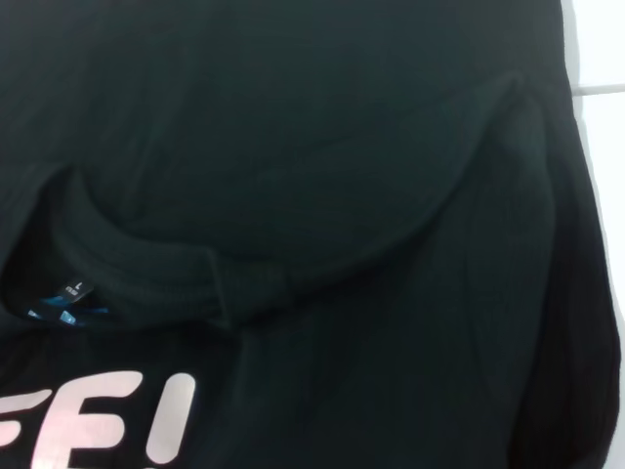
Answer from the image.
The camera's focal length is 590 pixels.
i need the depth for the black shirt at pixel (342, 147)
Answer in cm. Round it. 30
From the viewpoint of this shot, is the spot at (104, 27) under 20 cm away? Nope.
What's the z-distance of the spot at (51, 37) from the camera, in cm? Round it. 43
